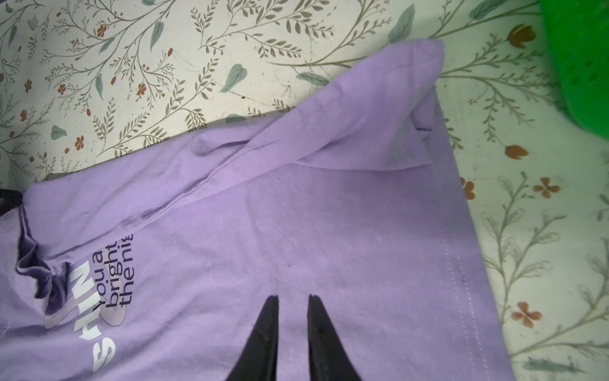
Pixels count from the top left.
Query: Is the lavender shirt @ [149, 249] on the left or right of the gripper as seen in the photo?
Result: left
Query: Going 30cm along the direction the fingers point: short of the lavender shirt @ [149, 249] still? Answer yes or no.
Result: no
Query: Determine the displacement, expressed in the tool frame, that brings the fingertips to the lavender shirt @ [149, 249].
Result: left 14.4cm / down 6.4cm / forward 10.6cm
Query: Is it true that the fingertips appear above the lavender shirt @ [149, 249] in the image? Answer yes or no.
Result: no
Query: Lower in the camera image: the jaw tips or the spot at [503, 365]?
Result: the spot at [503, 365]
